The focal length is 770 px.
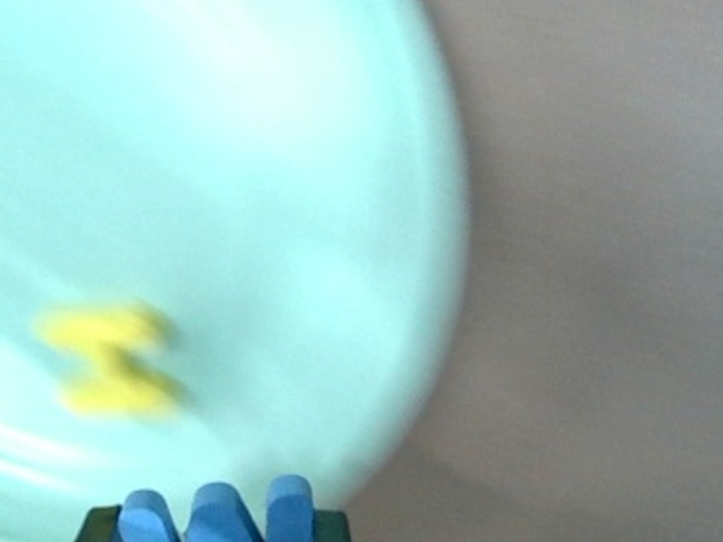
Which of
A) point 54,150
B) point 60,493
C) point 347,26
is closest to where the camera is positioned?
point 347,26

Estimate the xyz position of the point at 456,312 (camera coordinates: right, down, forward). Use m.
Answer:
(0.023, 0.010, 0.193)

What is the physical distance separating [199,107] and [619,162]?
0.096m

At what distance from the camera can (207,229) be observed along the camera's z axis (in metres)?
0.188

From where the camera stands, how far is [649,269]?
185mm

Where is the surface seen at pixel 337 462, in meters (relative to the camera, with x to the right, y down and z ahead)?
(-0.007, 0.051, 0.205)

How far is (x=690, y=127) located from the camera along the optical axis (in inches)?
6.82

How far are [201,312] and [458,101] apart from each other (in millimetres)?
82

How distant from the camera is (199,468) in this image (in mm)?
202

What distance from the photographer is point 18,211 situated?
7.57 inches

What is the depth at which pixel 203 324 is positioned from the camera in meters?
0.196

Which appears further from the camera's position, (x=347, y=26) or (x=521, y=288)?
(x=521, y=288)

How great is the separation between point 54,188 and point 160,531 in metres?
0.095

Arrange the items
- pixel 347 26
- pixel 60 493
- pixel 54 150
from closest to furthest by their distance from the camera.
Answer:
pixel 347 26, pixel 54 150, pixel 60 493

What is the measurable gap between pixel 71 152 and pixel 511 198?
10.8 centimetres

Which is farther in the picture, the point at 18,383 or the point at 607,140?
the point at 18,383

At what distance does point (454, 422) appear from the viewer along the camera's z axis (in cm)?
20.4

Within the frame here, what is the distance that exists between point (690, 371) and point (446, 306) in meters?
0.059

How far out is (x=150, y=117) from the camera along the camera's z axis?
0.180 meters

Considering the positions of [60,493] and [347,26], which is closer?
[347,26]

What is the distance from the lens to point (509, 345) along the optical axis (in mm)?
195

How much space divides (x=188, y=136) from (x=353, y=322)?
0.196ft

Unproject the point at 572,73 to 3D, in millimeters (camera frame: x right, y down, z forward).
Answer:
(45, -42, 172)
